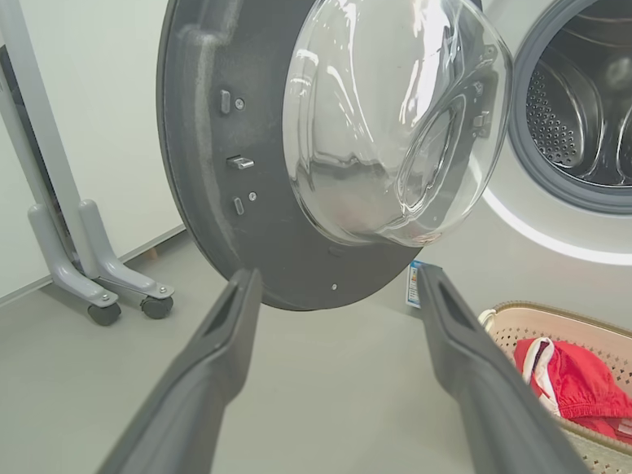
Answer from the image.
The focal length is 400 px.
Q1. Depth reading at the surface at x=174, y=342? Tell me briefly.
A1. 0.752 m from the camera.

Q2. Depth reading at the surface at x=296, y=467? Tell me briefly.
A2. 0.552 m from the camera.

Q3. Depth reading at the surface at x=529, y=357? Tell me briefly.
A3. 0.519 m from the camera.

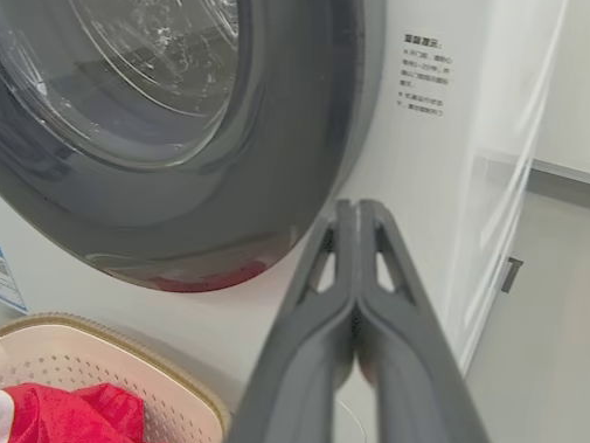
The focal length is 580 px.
Q4. Depth reading at the surface at x=465, y=196? Tell me briefly.
A4. 0.341 m from the camera.

Q5. Depth reading at the surface at x=422, y=195? Tell me briefly.
A5. 0.352 m from the camera.

Q6. Depth reading at the surface at x=262, y=142? Tell me briefly.
A6. 0.358 m from the camera.

